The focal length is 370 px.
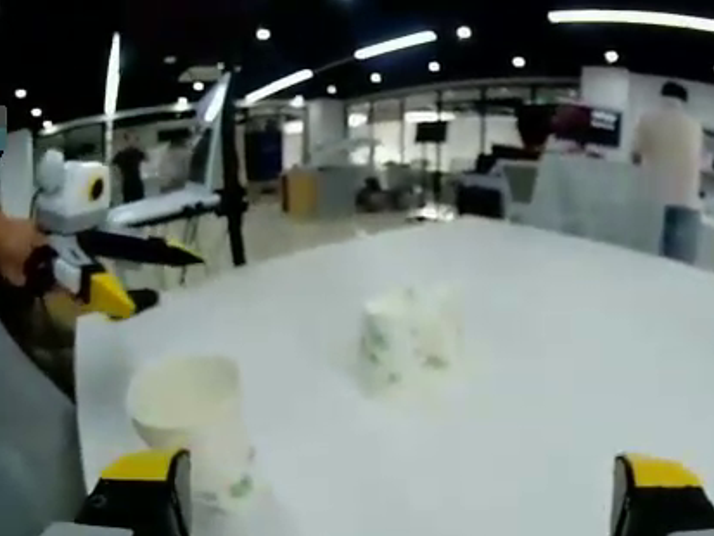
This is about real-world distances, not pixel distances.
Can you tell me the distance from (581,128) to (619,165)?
1986mm

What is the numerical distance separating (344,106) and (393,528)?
6444 millimetres

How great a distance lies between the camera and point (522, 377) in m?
0.334

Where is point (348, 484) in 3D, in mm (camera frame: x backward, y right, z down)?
(-223, -9, 151)

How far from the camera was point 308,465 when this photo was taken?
243mm

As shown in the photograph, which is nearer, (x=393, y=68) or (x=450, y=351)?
(x=450, y=351)

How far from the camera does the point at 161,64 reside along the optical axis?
13.654 ft

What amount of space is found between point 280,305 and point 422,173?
5.573 metres

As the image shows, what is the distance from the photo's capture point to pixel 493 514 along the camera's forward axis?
18.6cm

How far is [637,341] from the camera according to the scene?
374 mm

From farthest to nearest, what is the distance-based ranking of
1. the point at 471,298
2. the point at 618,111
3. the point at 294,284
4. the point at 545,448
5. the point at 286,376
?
the point at 618,111
the point at 294,284
the point at 471,298
the point at 286,376
the point at 545,448

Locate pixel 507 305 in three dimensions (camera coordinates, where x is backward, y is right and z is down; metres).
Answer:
(-0.509, 0.223, 0.054)

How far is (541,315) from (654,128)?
2.072 metres

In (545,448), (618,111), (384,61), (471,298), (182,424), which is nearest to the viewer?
(182,424)

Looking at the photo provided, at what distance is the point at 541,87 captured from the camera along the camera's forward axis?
189.09 inches

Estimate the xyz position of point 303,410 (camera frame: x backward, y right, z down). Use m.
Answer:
(-0.307, -0.050, 0.126)

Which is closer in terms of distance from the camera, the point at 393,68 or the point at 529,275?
the point at 529,275

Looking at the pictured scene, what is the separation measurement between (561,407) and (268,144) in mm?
6366

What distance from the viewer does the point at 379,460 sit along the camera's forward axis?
24.5cm

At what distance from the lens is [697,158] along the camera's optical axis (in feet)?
4.531

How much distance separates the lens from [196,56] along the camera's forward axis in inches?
164.74

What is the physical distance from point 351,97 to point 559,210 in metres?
5.788

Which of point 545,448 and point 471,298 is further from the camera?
point 471,298
